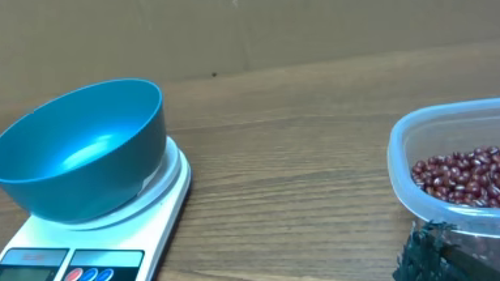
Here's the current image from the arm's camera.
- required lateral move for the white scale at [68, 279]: left
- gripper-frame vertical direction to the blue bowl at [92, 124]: down
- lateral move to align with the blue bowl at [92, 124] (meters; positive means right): -0.118
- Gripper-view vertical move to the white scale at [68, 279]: down
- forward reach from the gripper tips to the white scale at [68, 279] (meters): 0.171
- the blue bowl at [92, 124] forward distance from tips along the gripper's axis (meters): 0.339
